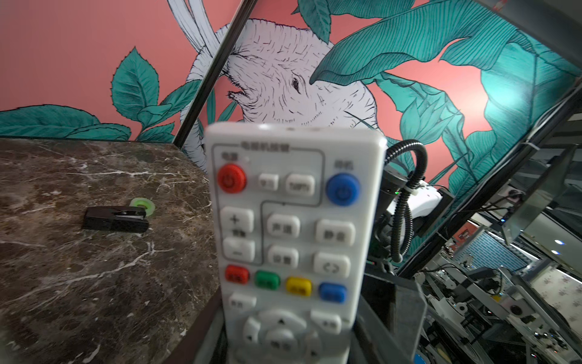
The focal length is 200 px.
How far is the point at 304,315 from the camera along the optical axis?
6.8cm

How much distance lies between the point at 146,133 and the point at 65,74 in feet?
0.968

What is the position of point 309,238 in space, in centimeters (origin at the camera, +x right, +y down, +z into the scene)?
(0.7, 1.7, 5.8)

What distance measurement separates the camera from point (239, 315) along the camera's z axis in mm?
72

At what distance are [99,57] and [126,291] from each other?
1.765ft

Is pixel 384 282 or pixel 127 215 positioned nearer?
pixel 384 282

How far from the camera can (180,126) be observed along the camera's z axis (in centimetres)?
88.6

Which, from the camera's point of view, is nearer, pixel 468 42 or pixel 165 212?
pixel 165 212

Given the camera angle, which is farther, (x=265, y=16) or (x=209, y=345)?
(x=265, y=16)

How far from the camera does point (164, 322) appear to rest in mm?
342

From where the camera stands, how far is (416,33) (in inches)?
25.53

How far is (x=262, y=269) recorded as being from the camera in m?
0.064

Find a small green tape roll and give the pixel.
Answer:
(144, 204)

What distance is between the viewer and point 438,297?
116.9cm

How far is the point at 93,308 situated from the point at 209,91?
0.766 metres

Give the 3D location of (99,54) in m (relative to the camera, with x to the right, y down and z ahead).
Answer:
(-0.470, -0.287, 0.517)

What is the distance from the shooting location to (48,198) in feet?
1.257

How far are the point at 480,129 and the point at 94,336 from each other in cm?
101.1
